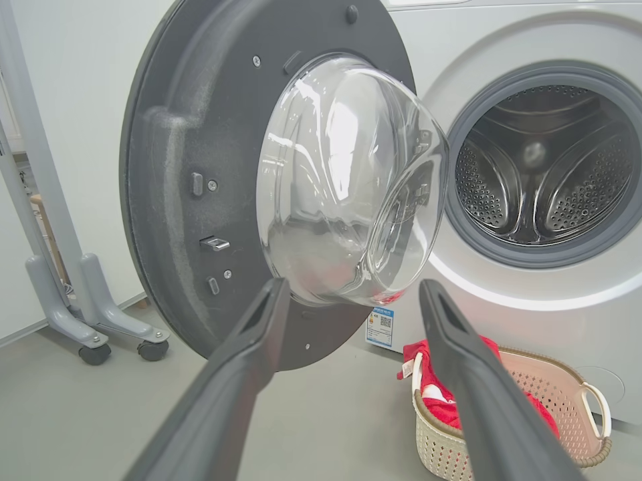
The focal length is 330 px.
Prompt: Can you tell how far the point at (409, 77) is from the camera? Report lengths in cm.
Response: 47.0 centimetres.

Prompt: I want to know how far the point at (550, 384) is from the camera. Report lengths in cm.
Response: 54.7 centimetres.

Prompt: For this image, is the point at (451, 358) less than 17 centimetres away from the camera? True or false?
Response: True.

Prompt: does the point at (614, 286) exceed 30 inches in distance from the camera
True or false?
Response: False.

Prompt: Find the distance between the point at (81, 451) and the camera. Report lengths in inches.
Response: 23.0 inches.

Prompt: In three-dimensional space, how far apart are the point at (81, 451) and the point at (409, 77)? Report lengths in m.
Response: 0.828 metres.

